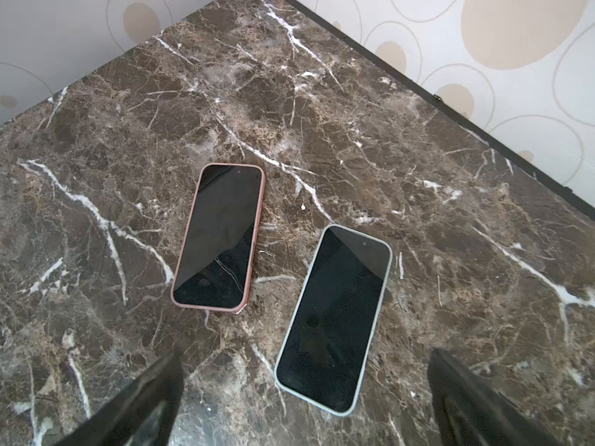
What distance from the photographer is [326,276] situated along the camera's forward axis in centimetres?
24.6

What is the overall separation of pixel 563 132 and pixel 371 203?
23.0 centimetres

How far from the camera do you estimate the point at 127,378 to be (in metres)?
0.231

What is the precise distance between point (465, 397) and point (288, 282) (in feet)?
0.639

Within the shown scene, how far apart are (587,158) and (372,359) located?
320 millimetres

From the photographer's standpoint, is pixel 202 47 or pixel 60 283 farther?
pixel 202 47

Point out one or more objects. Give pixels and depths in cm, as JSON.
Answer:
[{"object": "pale-rimmed phone", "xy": [334, 316], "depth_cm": 23.3}]

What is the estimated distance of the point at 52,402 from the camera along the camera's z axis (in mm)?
228

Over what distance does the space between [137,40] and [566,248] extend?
66.9 cm

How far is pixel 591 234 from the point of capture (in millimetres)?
256

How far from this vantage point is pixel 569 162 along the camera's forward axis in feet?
0.925

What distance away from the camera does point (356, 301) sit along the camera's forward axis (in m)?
0.236

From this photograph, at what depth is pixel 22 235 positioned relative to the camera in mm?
285

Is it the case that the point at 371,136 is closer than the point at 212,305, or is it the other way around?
the point at 212,305

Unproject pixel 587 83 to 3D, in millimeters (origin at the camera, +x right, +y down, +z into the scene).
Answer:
(287, -129, 235)

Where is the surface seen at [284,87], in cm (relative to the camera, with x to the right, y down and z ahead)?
(-1.7, -17.5, 34.4)

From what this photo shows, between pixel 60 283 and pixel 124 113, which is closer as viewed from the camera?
pixel 60 283

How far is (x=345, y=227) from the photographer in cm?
26.0
